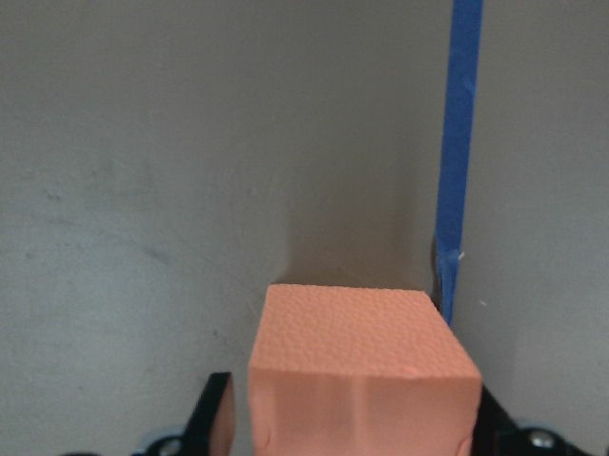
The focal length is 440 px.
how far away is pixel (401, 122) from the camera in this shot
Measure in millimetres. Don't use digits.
One hundred fifty-three millimetres
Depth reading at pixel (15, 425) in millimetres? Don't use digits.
One hundred eighty-three millimetres
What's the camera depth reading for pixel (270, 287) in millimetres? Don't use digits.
One hundred sixty-four millimetres
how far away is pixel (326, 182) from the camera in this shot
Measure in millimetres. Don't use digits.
One hundred fifty-eight millimetres
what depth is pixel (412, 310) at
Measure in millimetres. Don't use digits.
One hundred fifty-three millimetres
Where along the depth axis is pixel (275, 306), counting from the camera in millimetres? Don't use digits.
One hundred forty-eight millimetres
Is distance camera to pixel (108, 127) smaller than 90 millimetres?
No
